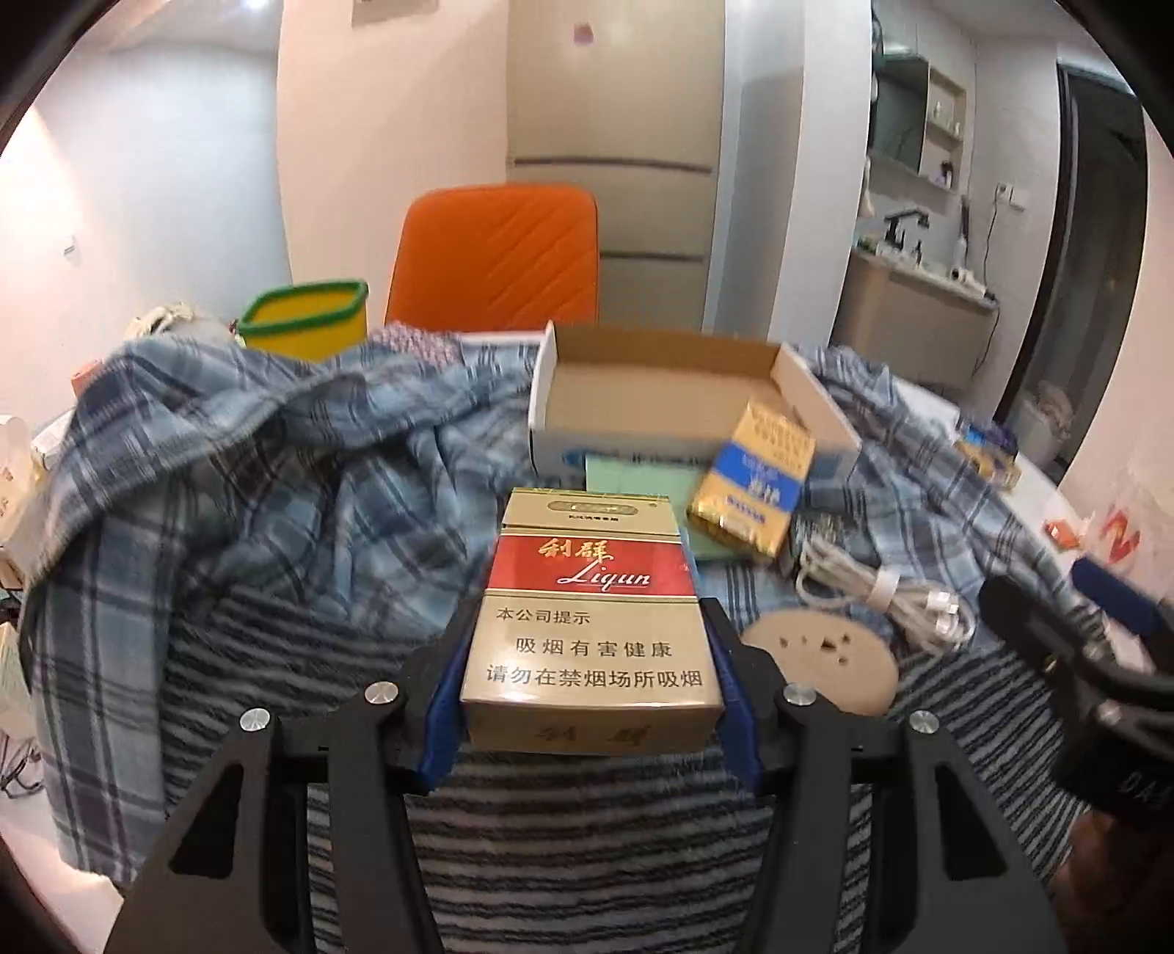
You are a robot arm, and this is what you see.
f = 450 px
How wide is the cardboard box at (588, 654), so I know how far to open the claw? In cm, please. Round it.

5 cm

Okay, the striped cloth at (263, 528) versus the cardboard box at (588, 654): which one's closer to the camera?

The cardboard box

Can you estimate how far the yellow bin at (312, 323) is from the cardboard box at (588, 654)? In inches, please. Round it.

16 in

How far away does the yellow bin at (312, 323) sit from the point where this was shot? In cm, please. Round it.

34 cm

